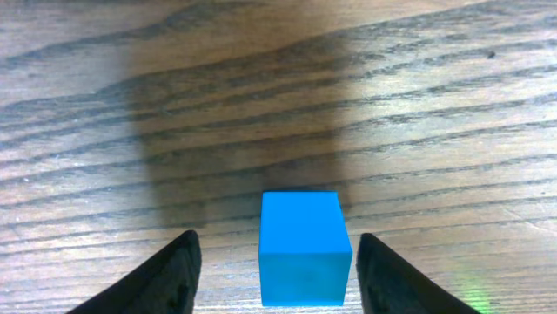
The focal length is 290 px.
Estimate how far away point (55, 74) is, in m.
0.076
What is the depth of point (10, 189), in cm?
9.6
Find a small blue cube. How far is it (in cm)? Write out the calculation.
Location: (305, 241)
Endpoints: (259, 248), (351, 248)
Span in pixels = 351 − 259 = 92 px
True span ≈ 2.4 cm
Depth = focal length × true span ÷ span in pixels = 290 × 2.4 ÷ 92 = 7.6 cm
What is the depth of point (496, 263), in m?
0.117
